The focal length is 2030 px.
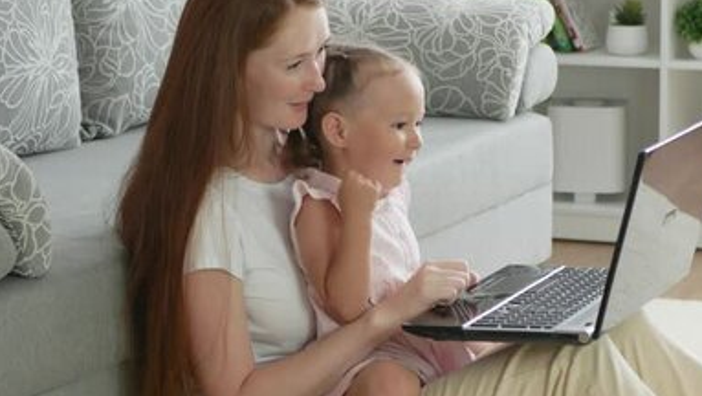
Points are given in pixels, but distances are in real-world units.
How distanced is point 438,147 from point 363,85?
2.80 ft

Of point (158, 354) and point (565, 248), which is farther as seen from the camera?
point (565, 248)

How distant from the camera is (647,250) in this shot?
2.22m

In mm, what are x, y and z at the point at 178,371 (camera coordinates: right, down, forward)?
(-200, 201, 2358)

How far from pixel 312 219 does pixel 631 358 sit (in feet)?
1.35

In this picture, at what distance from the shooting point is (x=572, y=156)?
14.6 feet

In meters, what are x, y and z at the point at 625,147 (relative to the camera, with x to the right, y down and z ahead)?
(0.63, -0.12, 4.64)

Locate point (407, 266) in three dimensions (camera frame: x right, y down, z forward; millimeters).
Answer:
(68, 82, 2426)

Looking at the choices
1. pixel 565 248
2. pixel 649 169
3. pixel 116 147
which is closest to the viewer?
pixel 649 169

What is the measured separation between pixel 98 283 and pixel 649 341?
650 millimetres

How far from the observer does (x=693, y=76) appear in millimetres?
4471

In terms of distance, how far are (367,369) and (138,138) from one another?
109cm

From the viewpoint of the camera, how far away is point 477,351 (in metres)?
2.48

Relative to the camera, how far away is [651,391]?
228cm

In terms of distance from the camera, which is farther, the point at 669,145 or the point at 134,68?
the point at 134,68

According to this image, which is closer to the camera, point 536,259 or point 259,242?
point 259,242

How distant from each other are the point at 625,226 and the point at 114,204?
77cm

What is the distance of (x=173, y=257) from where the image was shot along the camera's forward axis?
2326 millimetres

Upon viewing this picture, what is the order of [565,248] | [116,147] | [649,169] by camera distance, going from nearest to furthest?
[649,169] → [116,147] → [565,248]

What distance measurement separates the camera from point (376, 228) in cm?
240

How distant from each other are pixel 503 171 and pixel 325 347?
3.99 feet

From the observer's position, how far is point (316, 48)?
2.35 metres

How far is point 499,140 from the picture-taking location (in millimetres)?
3434
